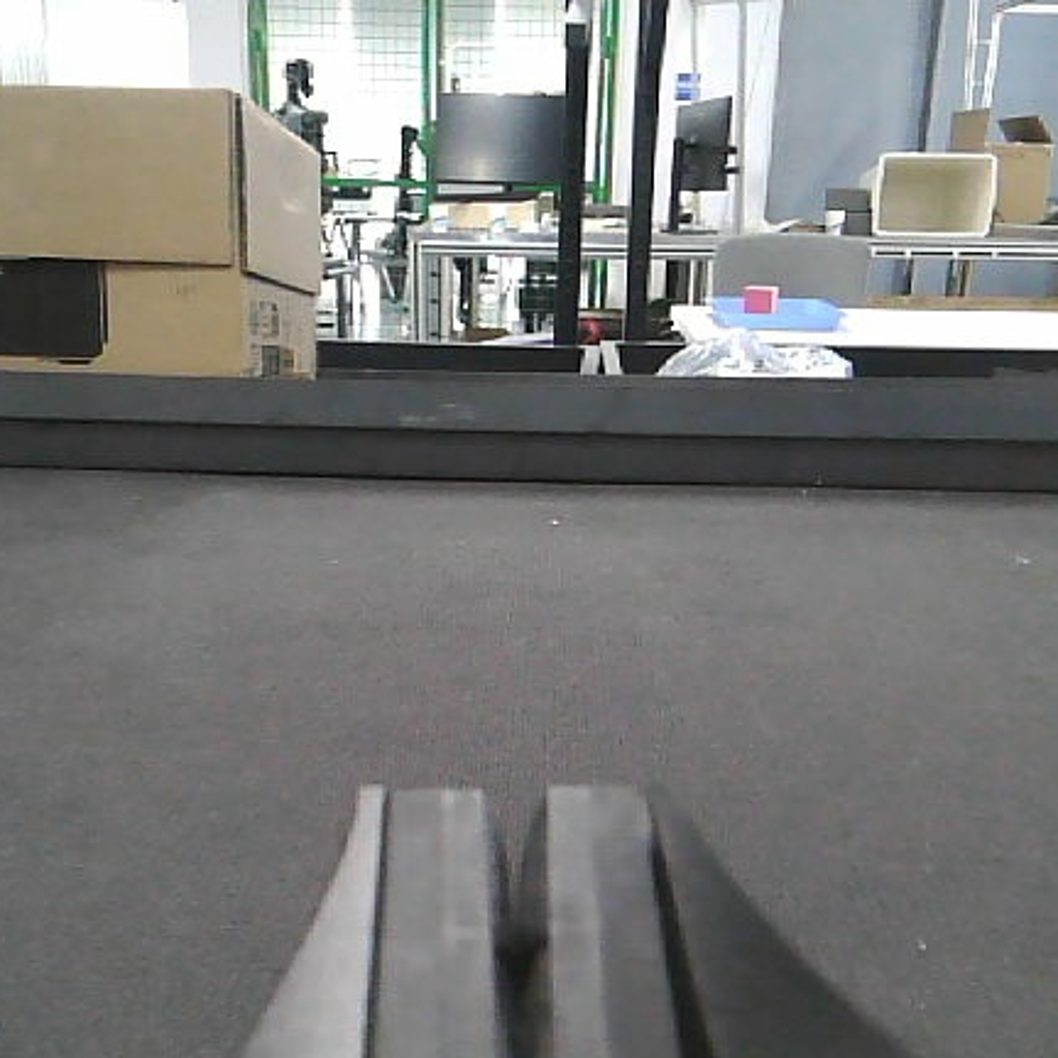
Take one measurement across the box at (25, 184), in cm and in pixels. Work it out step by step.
Physical size ≈ 20.9 cm
Opposite edges: (20, 367), (28, 86)
Size in pixels = sqrt((28 - 20)^2 + (367 - 86)^2) = 281 px
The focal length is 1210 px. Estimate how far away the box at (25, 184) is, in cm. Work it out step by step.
Distance from the camera = focal length * physical size / size in pixels = 1210 * 20.9 / 281 = 90.0 cm
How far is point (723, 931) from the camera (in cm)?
9.4
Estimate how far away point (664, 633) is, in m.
0.640
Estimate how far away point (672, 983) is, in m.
0.089
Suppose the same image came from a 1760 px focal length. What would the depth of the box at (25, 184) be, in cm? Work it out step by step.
Distance from the camera = focal length * physical size / size in pixels = 1760 * 20.9 / 281 = 130.9 cm
